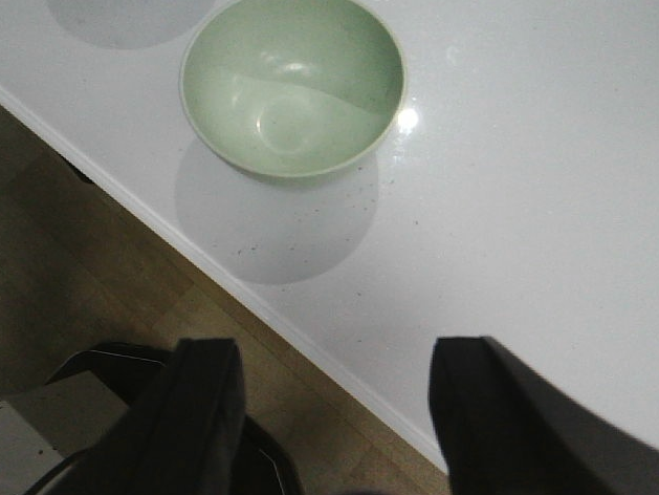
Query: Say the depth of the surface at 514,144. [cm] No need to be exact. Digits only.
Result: 36
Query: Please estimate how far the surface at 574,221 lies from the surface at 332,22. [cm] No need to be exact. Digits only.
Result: 20
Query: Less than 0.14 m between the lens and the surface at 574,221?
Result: no
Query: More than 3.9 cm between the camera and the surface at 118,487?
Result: yes
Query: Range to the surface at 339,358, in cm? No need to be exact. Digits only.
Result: 31
